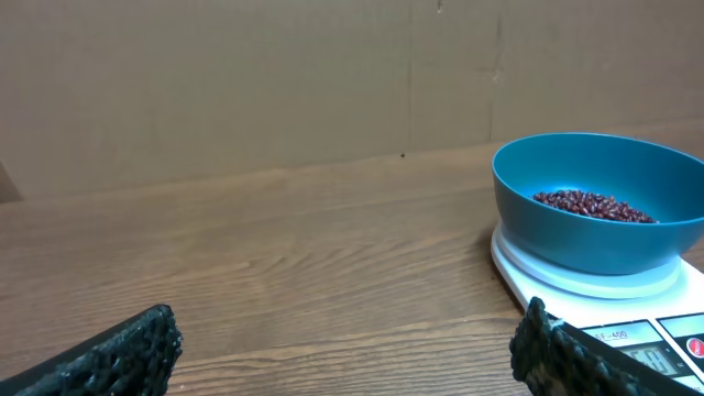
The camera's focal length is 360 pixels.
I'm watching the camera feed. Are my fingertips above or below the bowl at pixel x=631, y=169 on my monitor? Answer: below
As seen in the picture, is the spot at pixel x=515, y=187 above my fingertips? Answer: yes
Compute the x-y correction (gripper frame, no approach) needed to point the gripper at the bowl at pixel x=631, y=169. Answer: 269 millimeters right / 53 millimeters down
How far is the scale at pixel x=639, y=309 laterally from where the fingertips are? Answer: 218 millimeters right
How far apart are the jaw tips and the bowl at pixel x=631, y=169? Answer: 372 millimeters
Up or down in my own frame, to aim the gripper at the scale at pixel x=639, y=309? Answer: down
